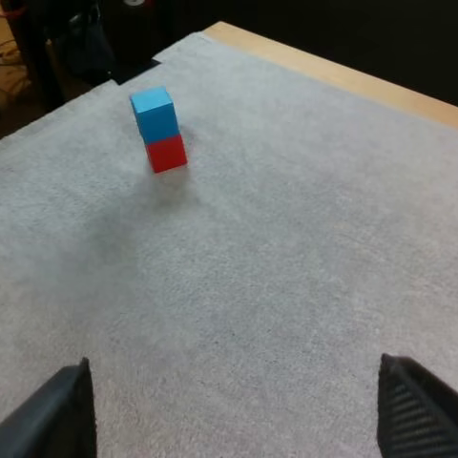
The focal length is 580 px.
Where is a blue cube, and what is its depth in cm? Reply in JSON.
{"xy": [153, 104], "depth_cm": 59.2}
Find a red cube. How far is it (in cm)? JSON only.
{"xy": [165, 153], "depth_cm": 62.8}
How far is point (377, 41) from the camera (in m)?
0.997
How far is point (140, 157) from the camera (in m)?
0.667
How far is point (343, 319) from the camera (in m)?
0.480
